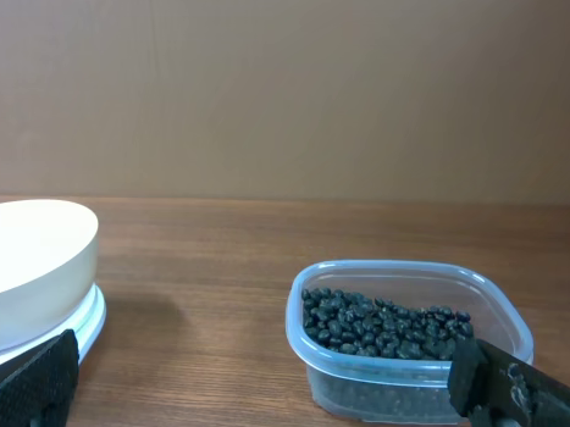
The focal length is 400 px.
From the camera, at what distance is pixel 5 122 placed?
2.020 ft

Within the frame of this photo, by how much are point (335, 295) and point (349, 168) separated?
13.01 inches

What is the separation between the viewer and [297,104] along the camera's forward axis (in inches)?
22.76

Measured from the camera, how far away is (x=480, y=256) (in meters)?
0.485

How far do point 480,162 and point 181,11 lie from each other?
0.483m

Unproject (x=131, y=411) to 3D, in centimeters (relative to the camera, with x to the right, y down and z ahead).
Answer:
(-11.5, 14.9, 29.1)

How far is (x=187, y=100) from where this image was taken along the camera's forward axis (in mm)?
584

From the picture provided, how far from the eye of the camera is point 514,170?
60.2cm

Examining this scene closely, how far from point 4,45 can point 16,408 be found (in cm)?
67.7

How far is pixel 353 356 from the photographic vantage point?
245mm

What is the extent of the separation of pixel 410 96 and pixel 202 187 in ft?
1.137

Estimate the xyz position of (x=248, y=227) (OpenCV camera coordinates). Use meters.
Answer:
(-0.052, 0.020, 0.553)

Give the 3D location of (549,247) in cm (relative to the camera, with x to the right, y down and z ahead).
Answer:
(33.2, 4.2, 50.5)

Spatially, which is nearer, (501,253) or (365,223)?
(501,253)

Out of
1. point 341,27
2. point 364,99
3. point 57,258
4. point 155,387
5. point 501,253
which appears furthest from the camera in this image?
point 364,99

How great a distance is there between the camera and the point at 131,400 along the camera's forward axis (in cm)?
30.0

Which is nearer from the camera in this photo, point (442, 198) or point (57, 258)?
point (57, 258)

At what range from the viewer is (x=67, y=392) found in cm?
8.9

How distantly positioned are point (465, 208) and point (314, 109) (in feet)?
0.901

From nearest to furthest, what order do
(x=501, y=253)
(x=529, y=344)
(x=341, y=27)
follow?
(x=529, y=344) → (x=501, y=253) → (x=341, y=27)

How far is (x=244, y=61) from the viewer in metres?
0.556

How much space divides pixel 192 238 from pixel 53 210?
0.599 feet
